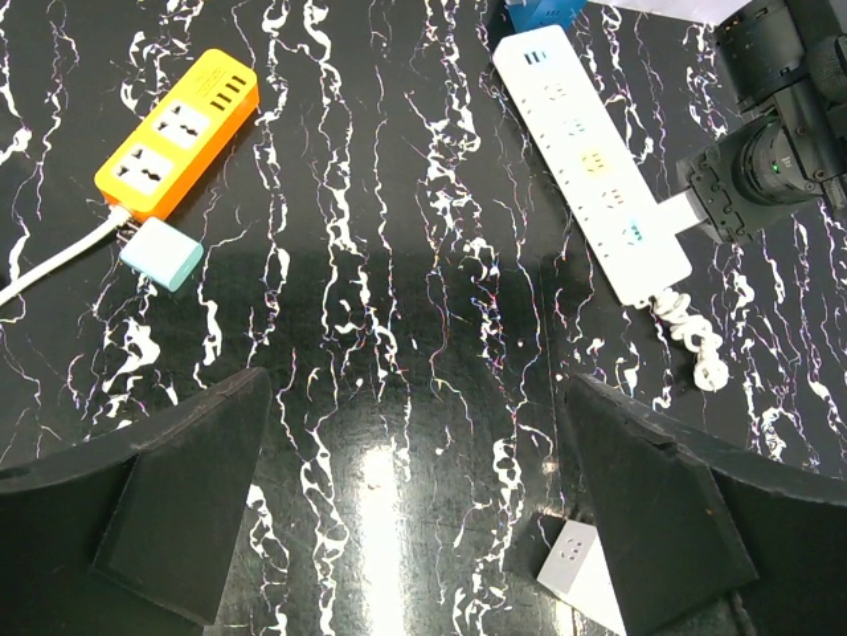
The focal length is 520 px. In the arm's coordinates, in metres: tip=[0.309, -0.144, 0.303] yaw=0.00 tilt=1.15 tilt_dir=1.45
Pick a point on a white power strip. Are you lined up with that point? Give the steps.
White power strip: at (639, 252)
Where the gripper would land if it went straight down: (324, 435)
Error right in the image ≈ 0.296 m
Error up in the image ≈ 0.185 m
Image right, in the arm's axes = (cos(yaw), sin(yaw)) = (cos(0.00), sin(0.00)) = (1.000, 0.000)
Image up, in the arm's axes = (-sin(yaw), cos(yaw)) = (0.000, 1.000)
Move = error right · image right + error up · image up = 0.296 · (1.000, 0.000) + 0.185 · (0.000, 1.000) = (0.296, 0.185) m
Target = tip + move = (0.309, -0.144) + (0.296, 0.185) = (0.605, 0.041) m
Length of the move = √(0.296² + 0.185²) = 0.349 m
Lined up (within 0.02 m)? 0.349 ≥ 0.02, so no
